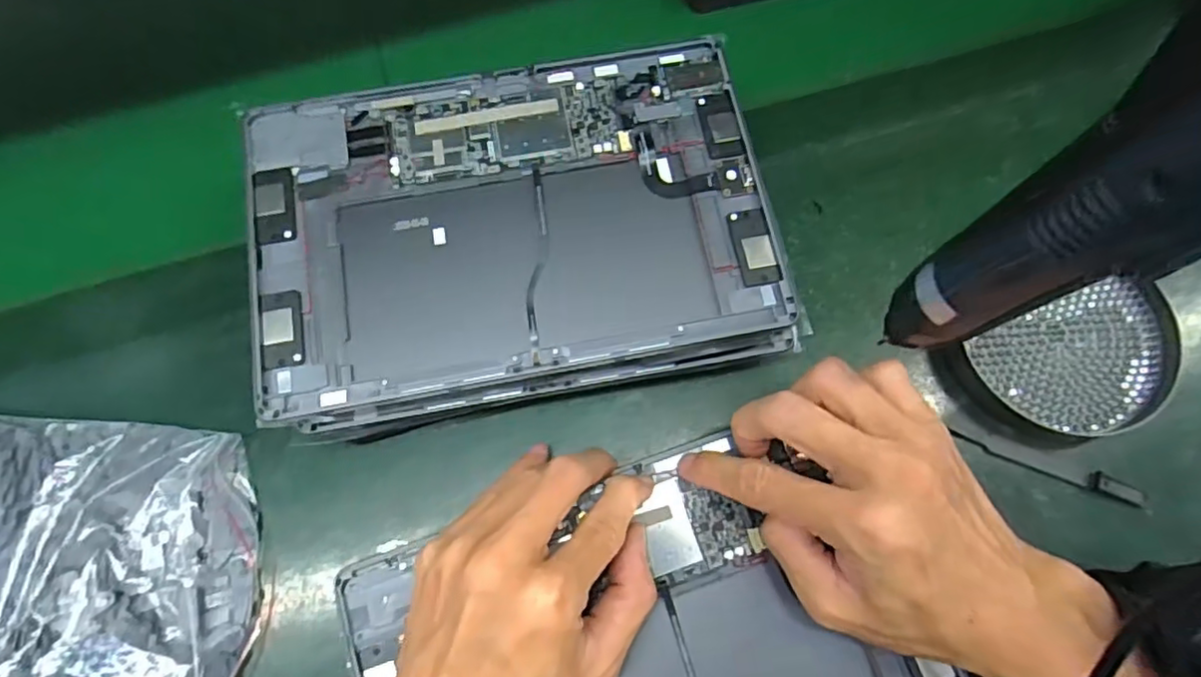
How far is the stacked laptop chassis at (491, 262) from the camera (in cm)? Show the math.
Endpoints: (250, 290), (771, 205)
Physical size ~ 28.3 cm
Size in the image = sqrt((771 - 250)**2 + (290 - 205)**2) = 528 px
Focal length ~ 620 px
Distance = focal length * physical size / size in the image = 620 * 28.3 / 528 = 33.2 cm
